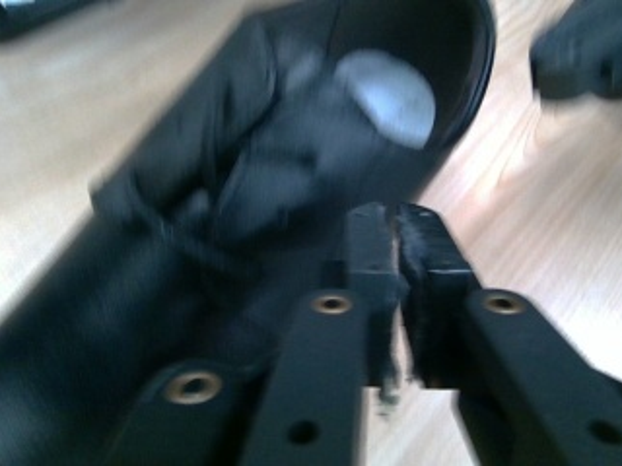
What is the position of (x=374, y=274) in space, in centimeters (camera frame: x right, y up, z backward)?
(1.2, -0.8, -7.7)

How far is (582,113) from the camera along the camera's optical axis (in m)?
0.269

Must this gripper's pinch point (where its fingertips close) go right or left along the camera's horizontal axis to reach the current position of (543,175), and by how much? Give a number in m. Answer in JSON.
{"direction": "right", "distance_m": 0.121}

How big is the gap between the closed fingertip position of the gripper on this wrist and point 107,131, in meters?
0.162

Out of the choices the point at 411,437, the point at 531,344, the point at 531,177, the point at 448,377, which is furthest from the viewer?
the point at 531,177

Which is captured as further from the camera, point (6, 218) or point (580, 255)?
point (580, 255)

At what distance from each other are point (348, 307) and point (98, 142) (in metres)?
0.182

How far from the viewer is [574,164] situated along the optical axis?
251mm

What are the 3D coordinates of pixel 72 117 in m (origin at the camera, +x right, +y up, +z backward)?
(-0.113, 0.055, -0.211)

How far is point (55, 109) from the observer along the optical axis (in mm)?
211

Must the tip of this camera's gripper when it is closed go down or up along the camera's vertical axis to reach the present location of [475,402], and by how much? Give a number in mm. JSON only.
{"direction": "down", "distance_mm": 27}

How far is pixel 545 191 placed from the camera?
0.240 metres

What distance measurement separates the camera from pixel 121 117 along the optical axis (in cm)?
21.5

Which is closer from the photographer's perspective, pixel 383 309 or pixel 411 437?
pixel 383 309

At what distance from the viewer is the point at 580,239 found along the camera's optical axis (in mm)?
231

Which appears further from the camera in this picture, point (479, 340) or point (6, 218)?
point (6, 218)

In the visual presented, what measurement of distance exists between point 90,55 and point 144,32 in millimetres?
31

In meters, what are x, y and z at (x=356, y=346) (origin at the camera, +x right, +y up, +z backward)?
(0.007, -0.017, -0.061)

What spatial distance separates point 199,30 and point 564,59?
189mm

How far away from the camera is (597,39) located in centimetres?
14.3

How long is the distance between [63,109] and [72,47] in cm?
3.8

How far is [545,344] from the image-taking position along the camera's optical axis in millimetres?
58

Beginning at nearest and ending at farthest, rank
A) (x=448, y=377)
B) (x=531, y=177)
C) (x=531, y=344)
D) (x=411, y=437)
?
(x=531, y=344) → (x=448, y=377) → (x=411, y=437) → (x=531, y=177)

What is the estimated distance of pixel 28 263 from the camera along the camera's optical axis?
184mm

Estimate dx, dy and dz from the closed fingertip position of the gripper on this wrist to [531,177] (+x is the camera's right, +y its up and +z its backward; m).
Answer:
(0.113, 0.035, -0.132)

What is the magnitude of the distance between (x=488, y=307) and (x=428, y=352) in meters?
0.018

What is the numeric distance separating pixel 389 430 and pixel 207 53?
21.3 cm
